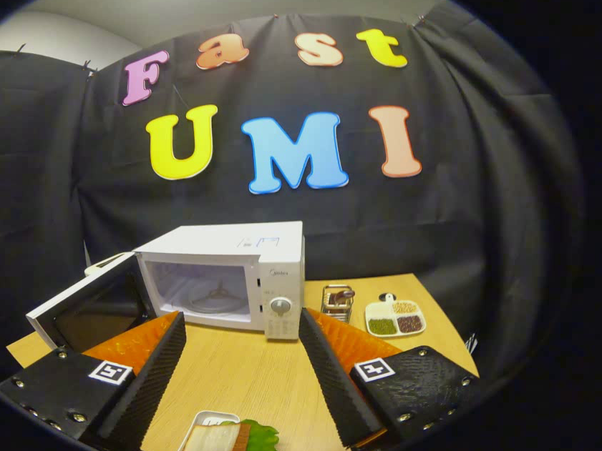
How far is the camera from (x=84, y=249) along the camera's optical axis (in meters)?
0.816

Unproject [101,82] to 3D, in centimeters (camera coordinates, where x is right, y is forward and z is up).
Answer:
(-98.8, 63.2, 89.6)

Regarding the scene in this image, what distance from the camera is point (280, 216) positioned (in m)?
0.790

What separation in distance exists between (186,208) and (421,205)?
88.0cm

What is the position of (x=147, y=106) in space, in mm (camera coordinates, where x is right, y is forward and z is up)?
(-621, 695, 596)

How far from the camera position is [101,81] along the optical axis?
24.84 inches

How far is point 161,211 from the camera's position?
781mm

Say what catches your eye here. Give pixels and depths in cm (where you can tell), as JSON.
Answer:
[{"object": "microwave oven", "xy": [240, 271]}, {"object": "table", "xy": [247, 377], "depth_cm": 34.8}]

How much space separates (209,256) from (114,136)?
0.873m

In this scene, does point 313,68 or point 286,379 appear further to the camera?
point 313,68

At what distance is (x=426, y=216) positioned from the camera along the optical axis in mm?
771

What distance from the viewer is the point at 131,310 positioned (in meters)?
0.391

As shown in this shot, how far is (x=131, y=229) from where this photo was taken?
0.790 metres

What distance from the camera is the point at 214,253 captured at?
0.446 meters

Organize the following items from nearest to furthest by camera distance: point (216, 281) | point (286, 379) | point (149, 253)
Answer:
point (286, 379) < point (149, 253) < point (216, 281)

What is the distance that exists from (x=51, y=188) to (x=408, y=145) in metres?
1.687

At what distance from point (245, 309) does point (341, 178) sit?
55.3 cm
